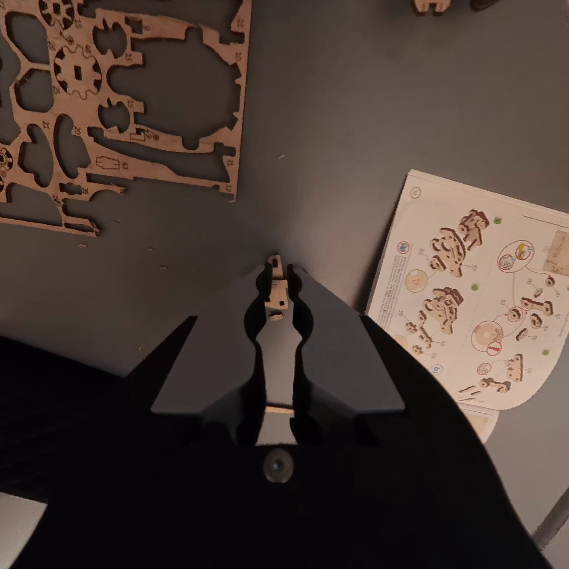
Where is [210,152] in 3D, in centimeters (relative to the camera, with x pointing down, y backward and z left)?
(-7.4, -14.3, 4.1)

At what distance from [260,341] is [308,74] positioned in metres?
0.16

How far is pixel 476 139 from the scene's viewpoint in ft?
0.49

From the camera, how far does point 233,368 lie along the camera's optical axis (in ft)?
0.24

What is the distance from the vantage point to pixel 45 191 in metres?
0.15

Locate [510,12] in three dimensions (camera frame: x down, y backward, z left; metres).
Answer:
(-0.138, -0.133, -0.115)

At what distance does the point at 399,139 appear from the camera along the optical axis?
0.488 feet

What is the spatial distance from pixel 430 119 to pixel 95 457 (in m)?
0.20

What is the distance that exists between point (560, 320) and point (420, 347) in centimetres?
9.7

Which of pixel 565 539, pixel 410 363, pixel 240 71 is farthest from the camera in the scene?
pixel 565 539

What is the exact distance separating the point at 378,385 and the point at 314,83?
15.3cm

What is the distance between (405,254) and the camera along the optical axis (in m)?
0.16

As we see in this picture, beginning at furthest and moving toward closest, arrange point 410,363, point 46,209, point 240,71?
point 46,209, point 240,71, point 410,363

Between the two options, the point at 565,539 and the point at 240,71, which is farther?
the point at 565,539

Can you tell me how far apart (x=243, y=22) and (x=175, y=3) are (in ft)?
0.11

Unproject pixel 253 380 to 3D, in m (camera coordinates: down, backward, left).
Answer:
(0.027, -0.072, 0.009)

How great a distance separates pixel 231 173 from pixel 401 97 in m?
0.10

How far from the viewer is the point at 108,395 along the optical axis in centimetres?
6.6

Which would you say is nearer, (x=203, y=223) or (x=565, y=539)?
(x=203, y=223)

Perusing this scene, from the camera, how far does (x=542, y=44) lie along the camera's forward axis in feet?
0.45

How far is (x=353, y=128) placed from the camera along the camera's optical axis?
146 mm

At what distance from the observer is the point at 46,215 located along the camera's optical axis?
6.06 inches
